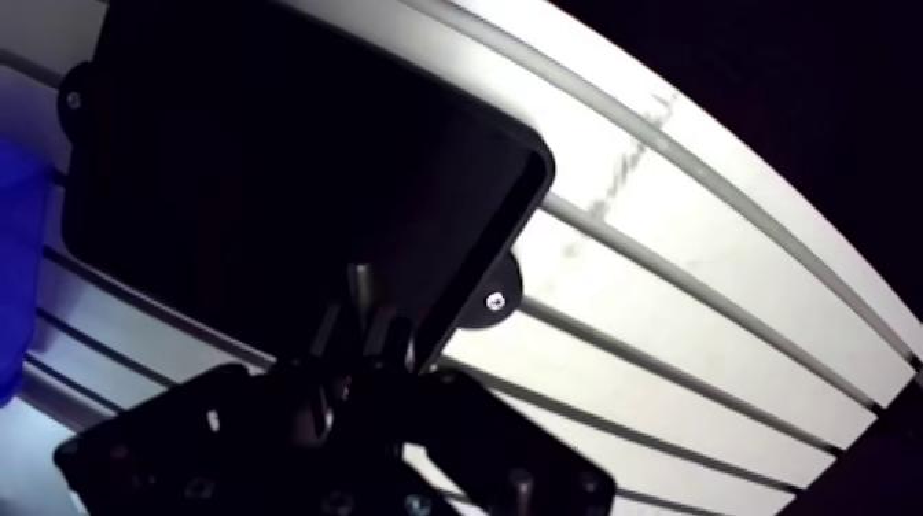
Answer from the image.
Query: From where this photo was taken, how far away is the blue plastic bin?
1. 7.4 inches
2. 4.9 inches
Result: 1. 7.4 inches
